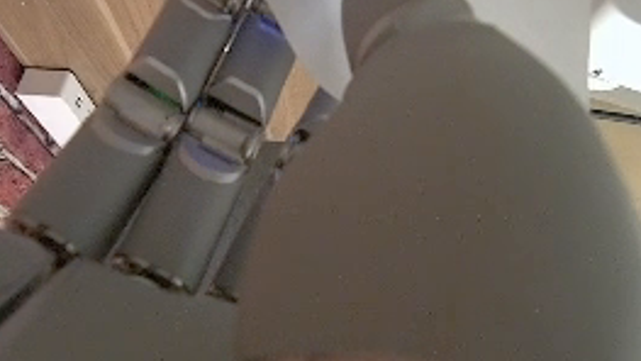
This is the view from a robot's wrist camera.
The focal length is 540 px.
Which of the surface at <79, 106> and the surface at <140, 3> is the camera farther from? The surface at <79, 106> is further.
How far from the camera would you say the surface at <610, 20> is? Roughly 39.2 centimeters.
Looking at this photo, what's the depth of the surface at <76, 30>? About 68.1 centimeters.
